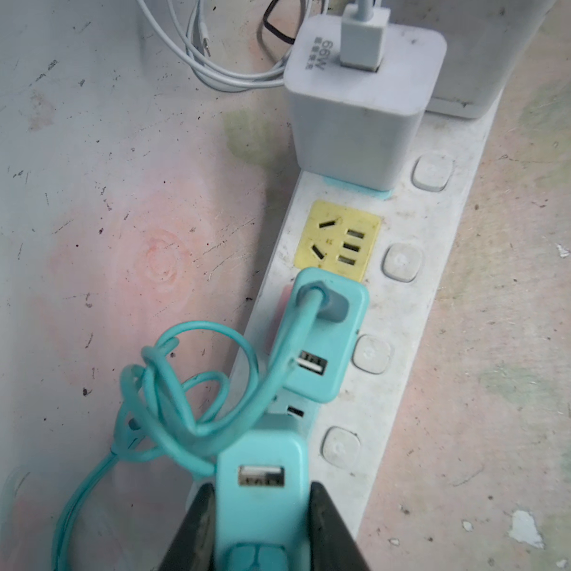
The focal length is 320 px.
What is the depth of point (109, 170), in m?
0.211
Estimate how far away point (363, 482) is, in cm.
14.3
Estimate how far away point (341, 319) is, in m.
0.116
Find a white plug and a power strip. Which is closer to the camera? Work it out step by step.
White plug: at (365, 20), depth ≈ 9.5 cm
Power strip: at (349, 431), depth ≈ 14.5 cm
Comparison: 9.5 < 14.5
Closer to the camera: white plug
